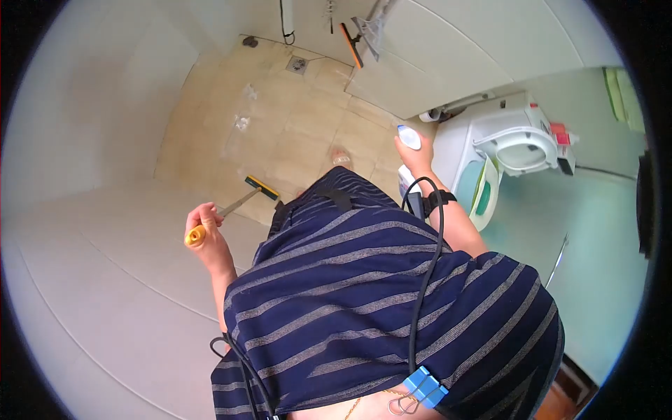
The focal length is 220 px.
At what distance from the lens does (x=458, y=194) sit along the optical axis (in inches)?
37.01

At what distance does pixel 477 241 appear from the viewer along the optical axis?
32.0 centimetres

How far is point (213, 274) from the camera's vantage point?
32.0 cm

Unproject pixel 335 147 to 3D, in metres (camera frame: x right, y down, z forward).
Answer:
(0.058, -0.343, 1.250)

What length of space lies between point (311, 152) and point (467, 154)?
88.7cm

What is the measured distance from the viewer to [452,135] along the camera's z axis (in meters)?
1.122

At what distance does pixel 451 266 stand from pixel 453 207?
23.1 cm

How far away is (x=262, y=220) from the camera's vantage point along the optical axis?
123.4 centimetres

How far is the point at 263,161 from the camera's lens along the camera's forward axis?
3.983ft

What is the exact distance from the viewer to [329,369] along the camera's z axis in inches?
5.04

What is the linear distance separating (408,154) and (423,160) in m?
0.038

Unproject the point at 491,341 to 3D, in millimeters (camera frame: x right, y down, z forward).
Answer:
(133, 109, 107)

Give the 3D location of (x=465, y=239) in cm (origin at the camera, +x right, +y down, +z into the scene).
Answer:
(25.1, 6.3, 32.5)

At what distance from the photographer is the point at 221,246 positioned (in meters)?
0.313

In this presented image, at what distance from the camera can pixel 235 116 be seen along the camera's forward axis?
3.794 feet
